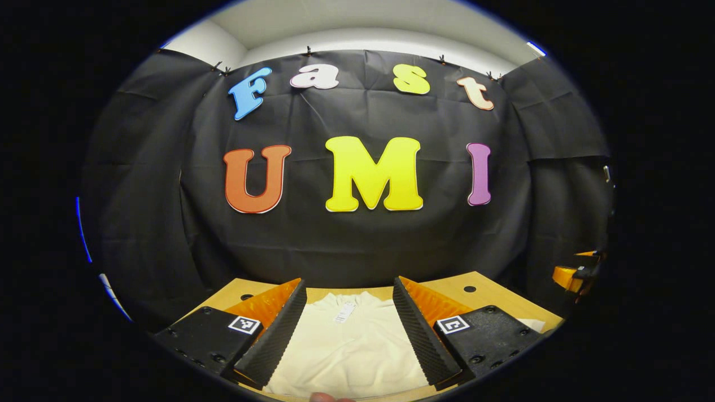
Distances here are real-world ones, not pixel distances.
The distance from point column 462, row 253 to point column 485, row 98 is 75.8 centimeters.
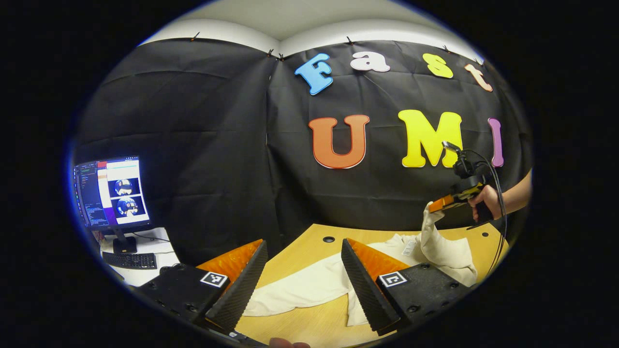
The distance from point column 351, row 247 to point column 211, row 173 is 76.4 centimeters.
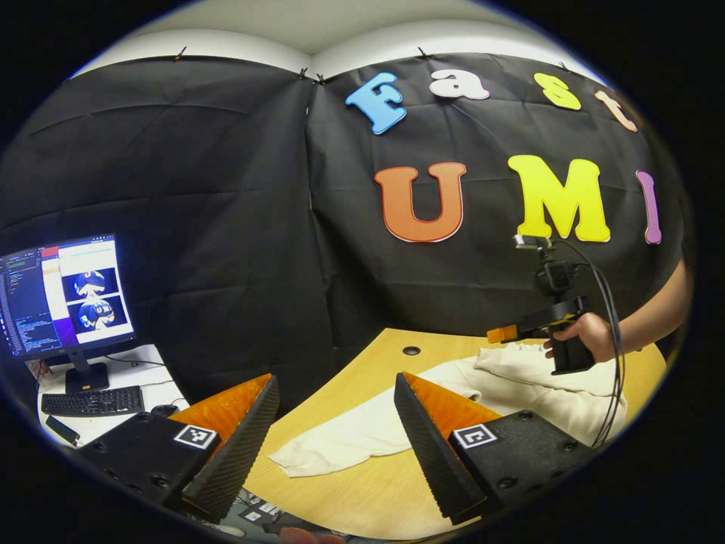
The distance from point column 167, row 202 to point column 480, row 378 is 103.7 centimeters.
